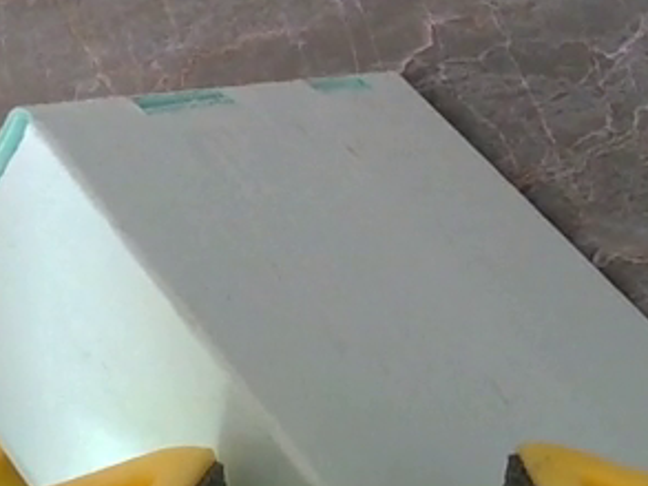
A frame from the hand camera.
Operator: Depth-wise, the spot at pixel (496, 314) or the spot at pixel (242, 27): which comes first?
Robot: The spot at pixel (496, 314) sits closer.
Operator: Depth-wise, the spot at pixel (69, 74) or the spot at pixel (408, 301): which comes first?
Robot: The spot at pixel (408, 301) sits closer.
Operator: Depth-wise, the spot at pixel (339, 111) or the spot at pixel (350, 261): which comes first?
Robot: The spot at pixel (350, 261) sits closer.
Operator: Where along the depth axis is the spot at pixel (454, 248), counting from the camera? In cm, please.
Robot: I'd estimate 14.1 centimetres.
